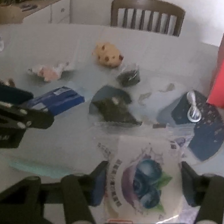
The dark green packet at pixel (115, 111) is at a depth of thirty-two centimetres.
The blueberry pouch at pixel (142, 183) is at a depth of twelve centimetres.
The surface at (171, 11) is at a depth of one hundred sixteen centimetres.
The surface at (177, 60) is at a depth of fifty-four centimetres.
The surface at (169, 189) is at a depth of twelve centimetres.
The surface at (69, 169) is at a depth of twenty-seven centimetres.
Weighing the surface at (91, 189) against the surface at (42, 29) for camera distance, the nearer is the surface at (91, 189).
